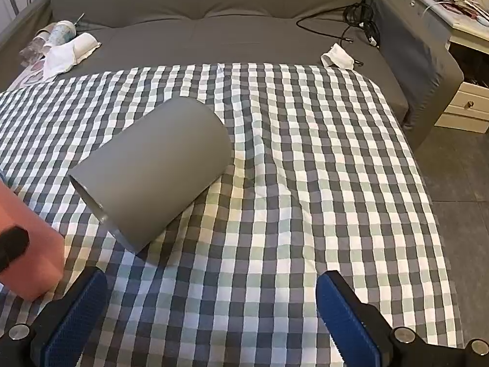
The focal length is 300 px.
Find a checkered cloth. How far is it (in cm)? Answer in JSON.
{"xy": [211, 366], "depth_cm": 16.0}
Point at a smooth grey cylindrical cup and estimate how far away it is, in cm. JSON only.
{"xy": [149, 173], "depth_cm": 17.5}
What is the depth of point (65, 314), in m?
0.078
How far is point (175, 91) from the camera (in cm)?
31.4
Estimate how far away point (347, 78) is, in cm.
31.8
